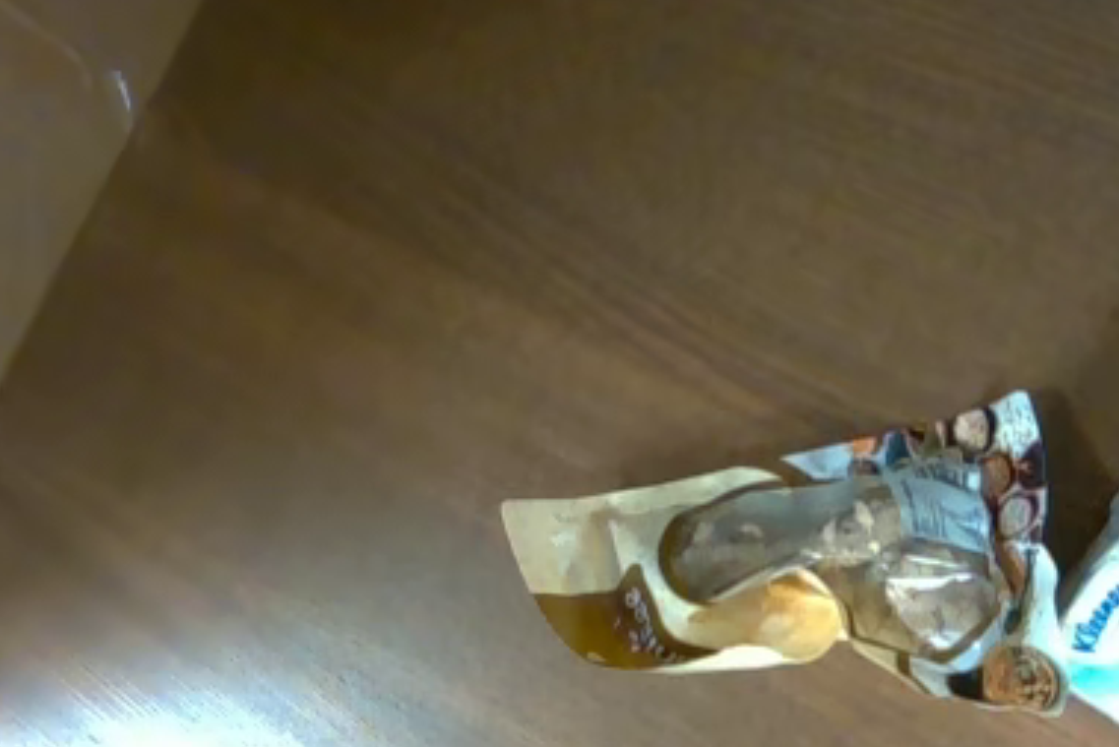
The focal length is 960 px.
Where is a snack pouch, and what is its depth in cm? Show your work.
Position in the image: (863, 544)
Edge pixels: (574, 651), (1044, 551)
Size in pixels = sqrt((1044 - 574)^2 + (651 - 551)^2) = 481 px
Physical size ≈ 18.0 cm
Distance from the camera = focal length * physical size / size in pixels = 960 * 18.0 / 481 = 35.9 cm
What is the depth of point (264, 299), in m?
0.503
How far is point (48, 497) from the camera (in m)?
0.522
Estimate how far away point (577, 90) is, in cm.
47.2
